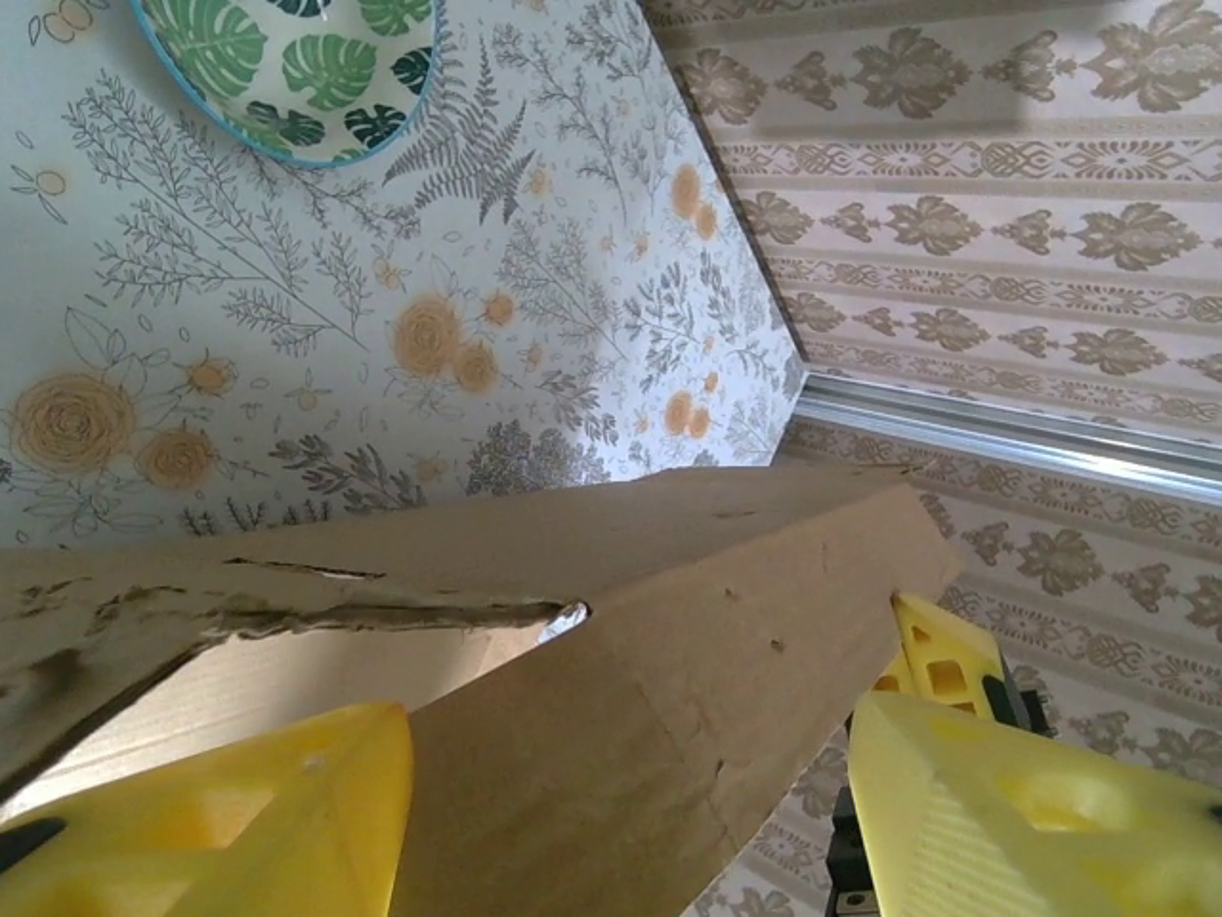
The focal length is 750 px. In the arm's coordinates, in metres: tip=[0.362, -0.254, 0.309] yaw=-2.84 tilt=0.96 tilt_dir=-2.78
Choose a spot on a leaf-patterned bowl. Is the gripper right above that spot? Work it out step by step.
Leaf-patterned bowl: pixel (289, 79)
Where the gripper would land: left of the picture
Offset right in the picture ~ 0.145 m
Offset up in the picture ~ 0.096 m
Picture right, in the arm's axes = (cos(yaw), sin(yaw)) = (cos(-2.84), sin(-2.84)) = (-0.955, -0.297)
Picture up, in the arm's axes = (-sin(yaw), cos(yaw)) = (0.297, -0.955)
Move = offset right * picture right + offset up * picture up = 0.145 * (-0.955, -0.297) + 0.096 * (0.297, -0.955) = (-0.110, -0.135) m
Target = tip + move = (0.362, -0.254) + (-0.110, -0.135) = (0.252, -0.389) m
Length of the move = sqrt((-0.110)**2 + (-0.135)**2) = 0.174 m
Lined up (within 0.02 m)? 0.174 >= 0.02, so no
